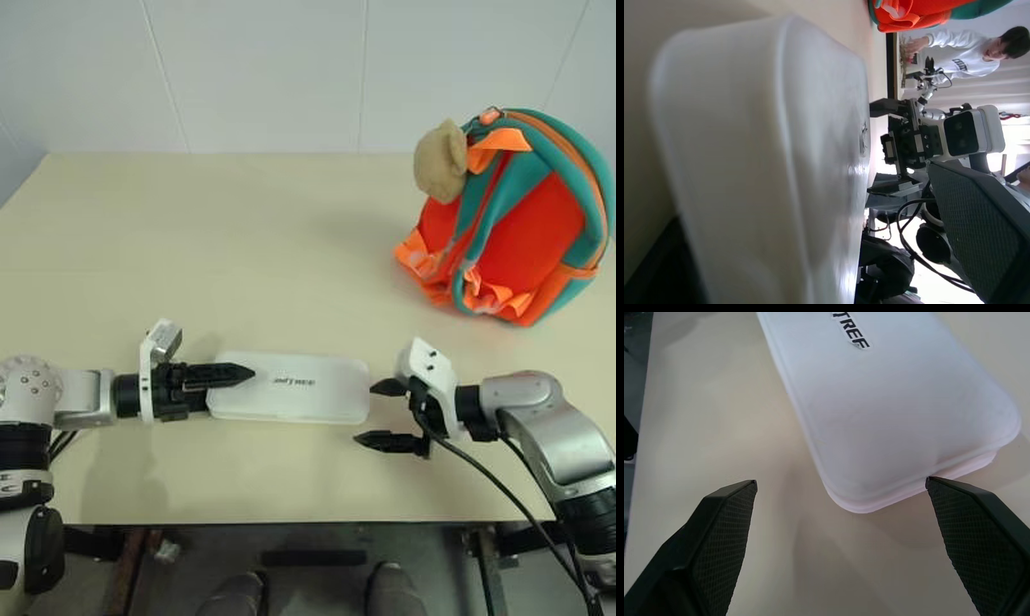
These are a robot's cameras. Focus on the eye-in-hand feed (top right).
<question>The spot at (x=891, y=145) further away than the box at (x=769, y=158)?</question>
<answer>yes</answer>
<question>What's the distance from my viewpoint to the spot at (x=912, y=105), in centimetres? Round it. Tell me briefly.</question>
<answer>The depth of the spot at (x=912, y=105) is 28 centimetres.</answer>
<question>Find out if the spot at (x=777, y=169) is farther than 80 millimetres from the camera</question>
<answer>no</answer>
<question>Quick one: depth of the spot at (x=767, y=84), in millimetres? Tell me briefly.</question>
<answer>Measured from the camera, the spot at (x=767, y=84) is 63 millimetres away.</answer>
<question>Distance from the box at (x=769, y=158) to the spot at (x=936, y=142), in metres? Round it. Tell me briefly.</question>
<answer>A string stretched from the spot at (x=936, y=142) to the box at (x=769, y=158) would measure 0.24 metres.</answer>
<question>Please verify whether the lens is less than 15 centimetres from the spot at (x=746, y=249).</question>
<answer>yes</answer>
